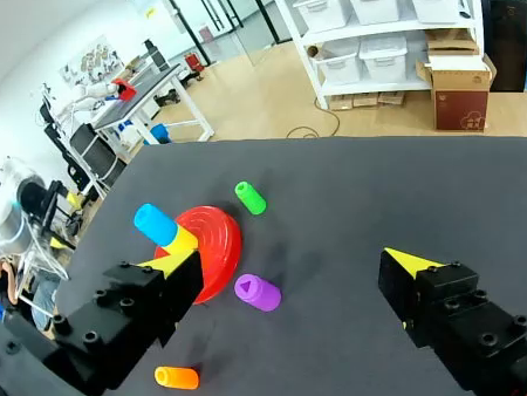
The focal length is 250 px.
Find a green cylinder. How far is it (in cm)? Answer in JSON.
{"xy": [251, 196], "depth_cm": 35.6}
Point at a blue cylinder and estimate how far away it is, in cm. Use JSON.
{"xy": [155, 223], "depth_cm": 29.6}
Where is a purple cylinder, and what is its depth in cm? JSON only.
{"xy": [255, 293], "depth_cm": 23.8}
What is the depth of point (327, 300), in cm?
25.6
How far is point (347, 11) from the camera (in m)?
1.330
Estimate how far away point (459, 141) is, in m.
0.327
